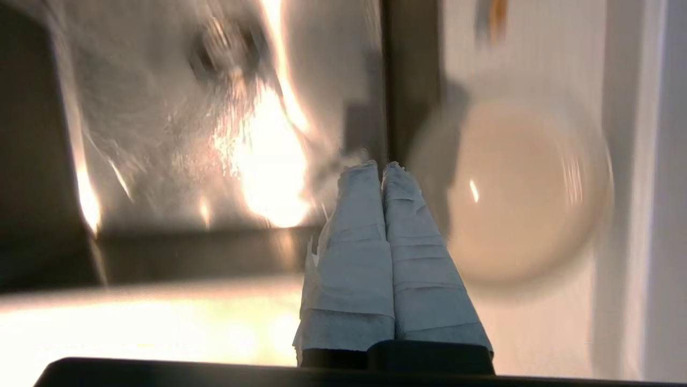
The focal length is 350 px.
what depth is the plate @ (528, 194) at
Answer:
13.5 in
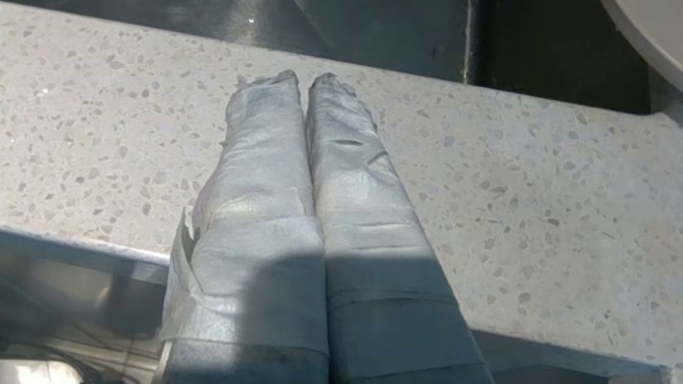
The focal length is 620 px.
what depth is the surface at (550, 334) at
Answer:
8.9 in
